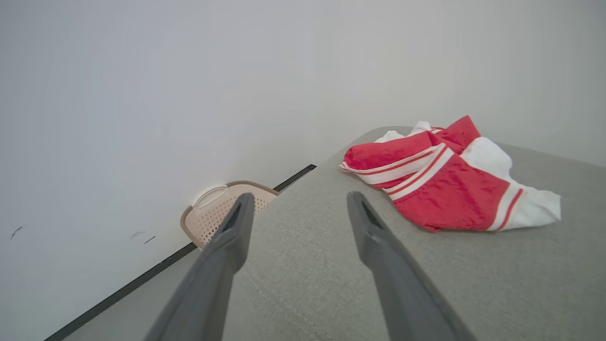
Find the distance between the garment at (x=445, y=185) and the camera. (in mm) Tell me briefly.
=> The estimated depth of the garment at (x=445, y=185) from the camera is 263 mm.
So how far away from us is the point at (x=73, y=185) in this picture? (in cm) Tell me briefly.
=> The z-distance from the camera to the point at (x=73, y=185) is 54.7 cm.
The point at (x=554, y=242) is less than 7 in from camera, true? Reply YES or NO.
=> NO.
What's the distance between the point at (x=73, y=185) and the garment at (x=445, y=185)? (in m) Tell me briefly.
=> The distance separating the point at (x=73, y=185) and the garment at (x=445, y=185) is roughly 0.765 m.
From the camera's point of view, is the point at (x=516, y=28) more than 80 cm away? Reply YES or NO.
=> NO.
